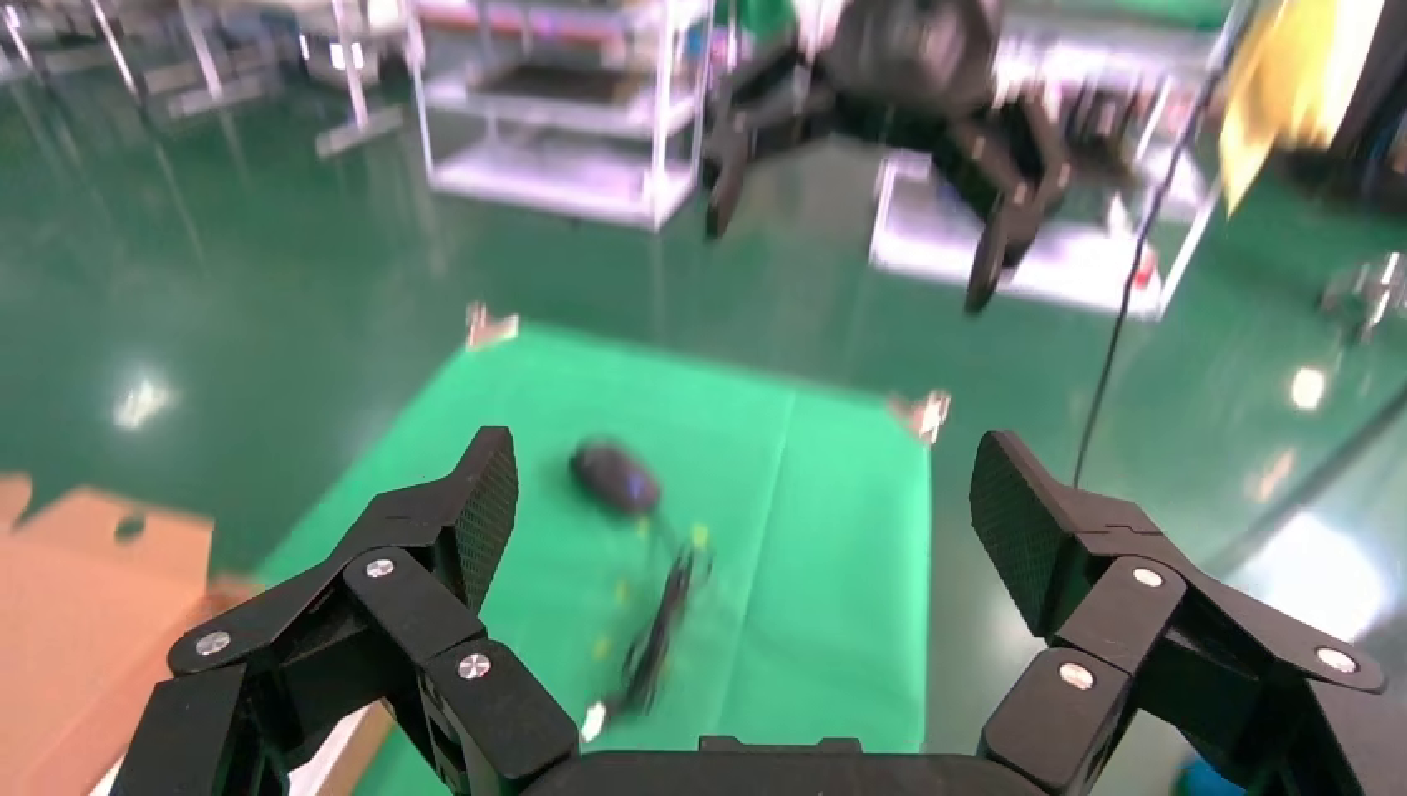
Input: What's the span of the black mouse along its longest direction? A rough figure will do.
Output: 94 millimeters.
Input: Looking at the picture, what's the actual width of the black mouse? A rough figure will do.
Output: 54 millimeters.
